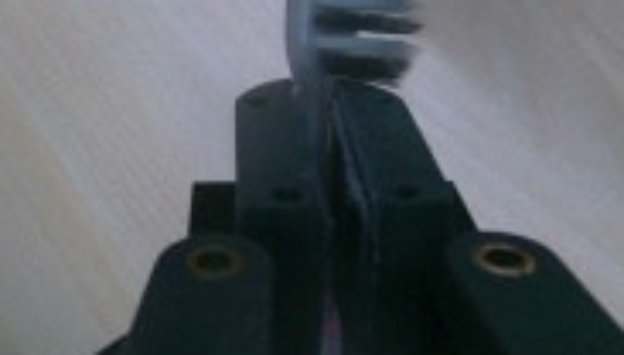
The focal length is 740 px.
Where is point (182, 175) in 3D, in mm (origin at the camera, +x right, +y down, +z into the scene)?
(-33, -1, 187)

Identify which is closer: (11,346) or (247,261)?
(247,261)

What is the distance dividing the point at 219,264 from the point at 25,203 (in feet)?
0.426

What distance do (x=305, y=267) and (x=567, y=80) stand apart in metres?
0.129

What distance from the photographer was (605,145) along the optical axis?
0.601 ft

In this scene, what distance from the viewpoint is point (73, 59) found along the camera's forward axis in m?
0.196

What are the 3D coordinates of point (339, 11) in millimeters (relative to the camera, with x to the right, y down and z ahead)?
(4, -24, 108)

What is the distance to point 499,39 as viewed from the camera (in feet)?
0.626

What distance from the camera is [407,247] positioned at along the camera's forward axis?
0.079m

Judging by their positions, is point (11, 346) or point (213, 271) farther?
point (11, 346)

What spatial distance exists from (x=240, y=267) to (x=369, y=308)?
18mm

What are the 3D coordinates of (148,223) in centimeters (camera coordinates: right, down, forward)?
(-4.1, 1.1, 18.4)

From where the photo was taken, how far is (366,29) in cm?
11.2

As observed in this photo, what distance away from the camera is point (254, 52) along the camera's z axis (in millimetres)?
194

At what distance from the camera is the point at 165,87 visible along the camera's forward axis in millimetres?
193

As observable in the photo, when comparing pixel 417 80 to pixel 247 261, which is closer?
pixel 247 261

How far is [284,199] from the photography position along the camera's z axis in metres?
0.082

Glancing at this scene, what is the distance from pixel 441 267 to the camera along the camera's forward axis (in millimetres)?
76

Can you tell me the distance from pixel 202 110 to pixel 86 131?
0.103 feet

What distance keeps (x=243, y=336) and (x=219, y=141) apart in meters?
0.129

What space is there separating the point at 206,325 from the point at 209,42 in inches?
5.59
